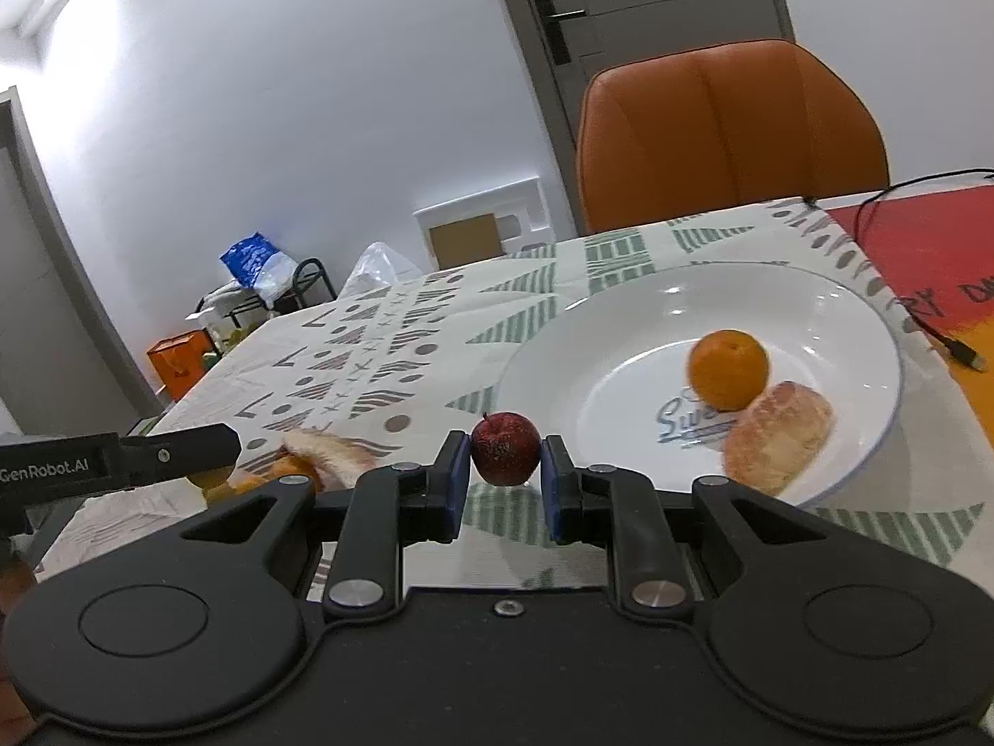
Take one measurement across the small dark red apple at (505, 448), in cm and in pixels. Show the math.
Physical size: about 1.9 cm
Edge pixels: (505, 412), (505, 486)
Size in the image = 486 - 412 = 74 px
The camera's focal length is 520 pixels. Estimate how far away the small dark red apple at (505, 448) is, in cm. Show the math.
Depth = focal length * physical size / size in the image = 520 * 1.9 / 74 = 13.4 cm
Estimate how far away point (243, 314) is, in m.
2.07
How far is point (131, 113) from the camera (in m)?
1.75
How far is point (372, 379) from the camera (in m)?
0.39
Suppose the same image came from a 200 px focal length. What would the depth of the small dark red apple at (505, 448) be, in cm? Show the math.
Depth = focal length * physical size / size in the image = 200 * 1.9 / 74 = 5.1 cm
